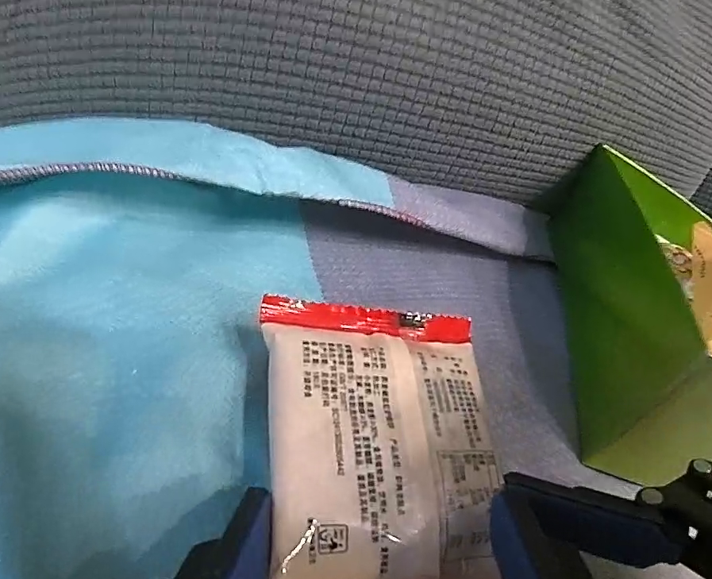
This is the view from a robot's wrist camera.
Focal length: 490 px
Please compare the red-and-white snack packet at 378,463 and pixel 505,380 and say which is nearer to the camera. That would be the red-and-white snack packet at 378,463.
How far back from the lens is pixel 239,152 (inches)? It's about 7.7 in away.
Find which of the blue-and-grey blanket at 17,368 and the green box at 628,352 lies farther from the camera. The green box is further away.
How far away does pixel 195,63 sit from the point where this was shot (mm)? About 192 mm from the camera.
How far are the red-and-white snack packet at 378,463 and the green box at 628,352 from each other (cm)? It's about 11.8 cm.
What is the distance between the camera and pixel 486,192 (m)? Depth: 0.281 m.
